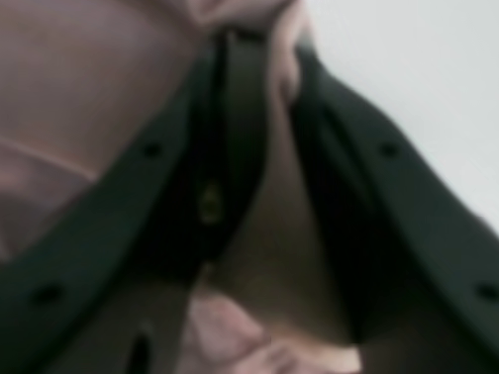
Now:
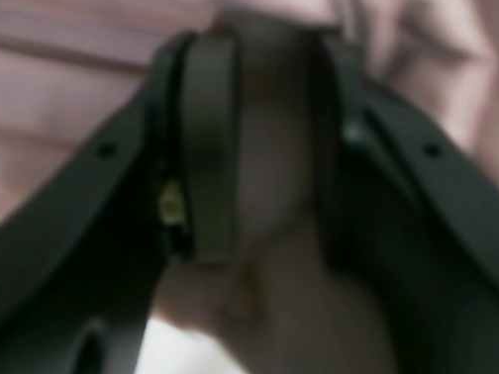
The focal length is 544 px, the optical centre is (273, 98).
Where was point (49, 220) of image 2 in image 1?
on the gripper
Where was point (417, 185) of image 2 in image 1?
on the gripper
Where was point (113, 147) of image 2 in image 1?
on the gripper
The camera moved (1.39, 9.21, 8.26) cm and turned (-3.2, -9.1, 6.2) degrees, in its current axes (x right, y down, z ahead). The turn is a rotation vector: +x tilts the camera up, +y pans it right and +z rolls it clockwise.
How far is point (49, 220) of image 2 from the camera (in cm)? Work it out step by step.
Match in image 1: it moves with the camera, so can't triangulate
Depth by eye ≈ 6.9 cm
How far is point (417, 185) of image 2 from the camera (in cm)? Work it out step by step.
Match in image 1: it moves with the camera, so can't triangulate
Depth by eye ≈ 7.5 cm
